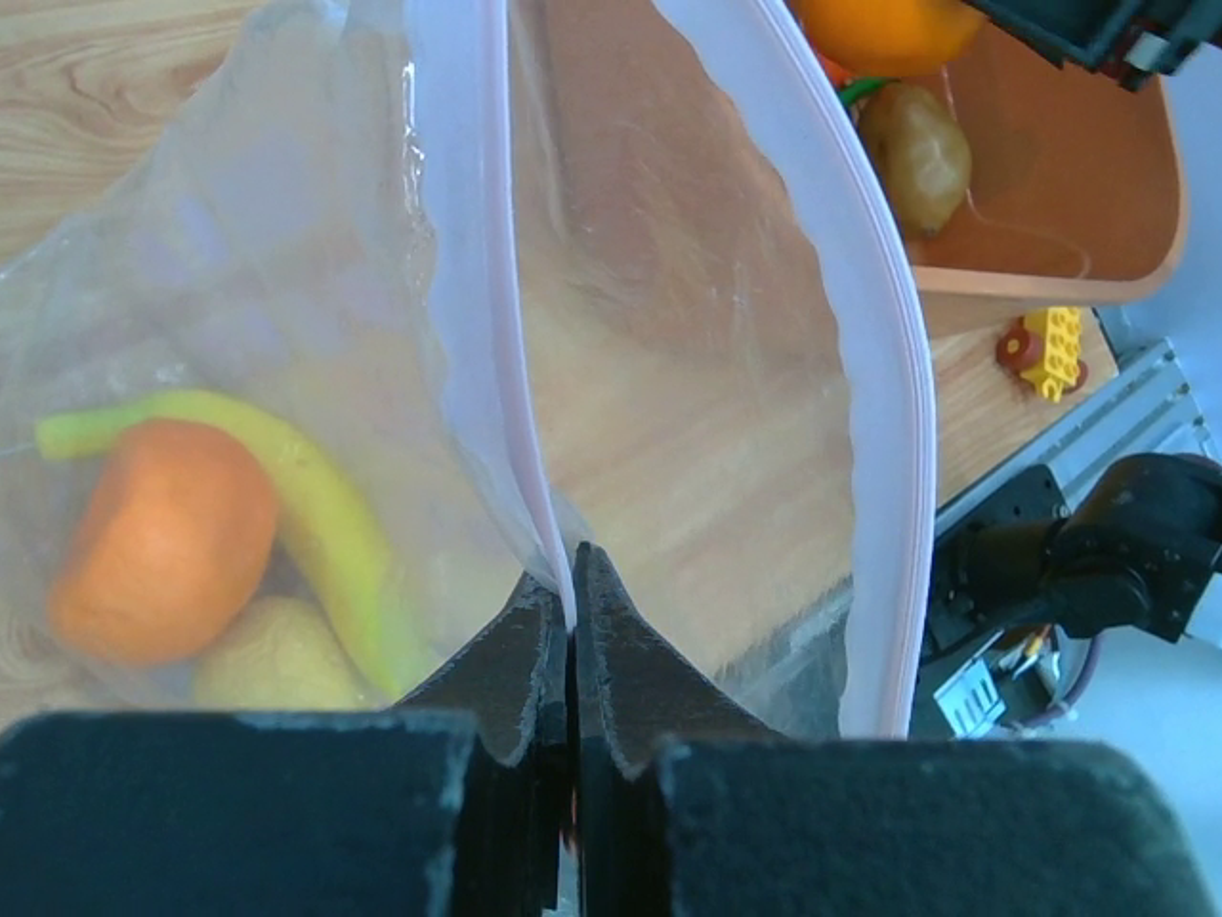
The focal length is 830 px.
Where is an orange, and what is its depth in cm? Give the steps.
Pixel: (168, 553)
Endpoints: (84, 513), (257, 586)
Size in the image = √((257 − 84)² + (586 − 513)²) = 188 px
True size ≈ 6.7 cm
Distance from the camera = focal length × true size / size in the image = 830 × 6.7 / 188 = 29.6 cm
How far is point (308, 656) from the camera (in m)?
0.318
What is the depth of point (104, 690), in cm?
31.2
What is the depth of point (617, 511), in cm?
42.9
